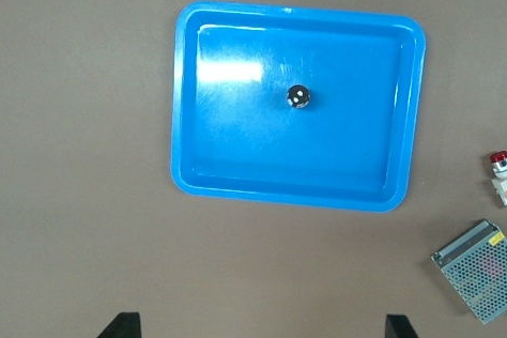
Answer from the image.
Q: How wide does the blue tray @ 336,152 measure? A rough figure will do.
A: 0.33 meters.
